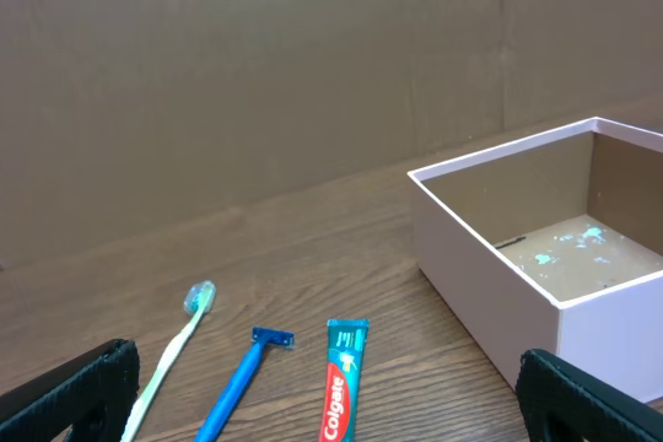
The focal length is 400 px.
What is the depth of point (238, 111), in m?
0.549
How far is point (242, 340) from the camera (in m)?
0.361
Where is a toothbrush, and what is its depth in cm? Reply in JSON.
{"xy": [198, 301], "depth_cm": 41.0}
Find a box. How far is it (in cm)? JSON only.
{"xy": [566, 216], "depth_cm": 40.3}
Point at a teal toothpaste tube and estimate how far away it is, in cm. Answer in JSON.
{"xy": [348, 330], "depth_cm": 33.2}
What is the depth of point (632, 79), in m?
0.637
